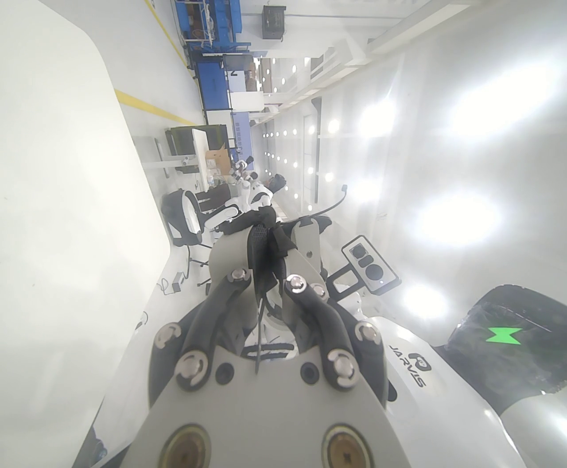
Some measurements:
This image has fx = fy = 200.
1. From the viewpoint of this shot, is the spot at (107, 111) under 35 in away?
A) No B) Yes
B
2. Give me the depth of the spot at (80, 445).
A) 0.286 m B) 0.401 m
A
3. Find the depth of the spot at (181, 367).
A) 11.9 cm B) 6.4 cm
B
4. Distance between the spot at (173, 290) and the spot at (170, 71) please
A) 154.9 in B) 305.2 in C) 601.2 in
A
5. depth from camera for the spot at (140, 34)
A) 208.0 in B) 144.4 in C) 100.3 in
C
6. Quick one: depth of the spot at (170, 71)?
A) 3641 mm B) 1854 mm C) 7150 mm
A
